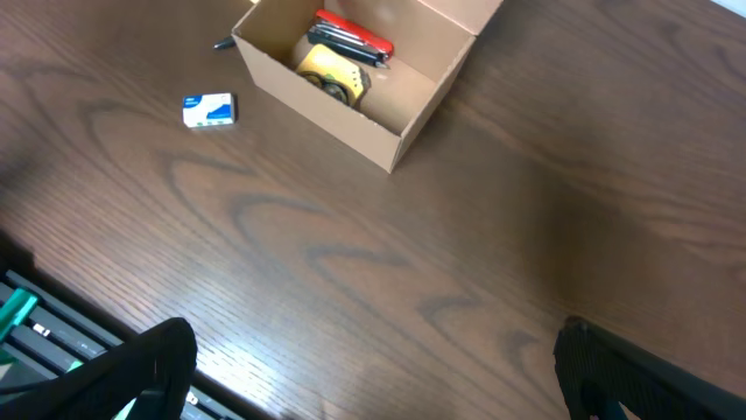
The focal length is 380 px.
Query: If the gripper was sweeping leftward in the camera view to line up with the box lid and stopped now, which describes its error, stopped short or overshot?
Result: overshot
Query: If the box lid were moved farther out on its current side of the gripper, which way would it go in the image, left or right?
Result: right
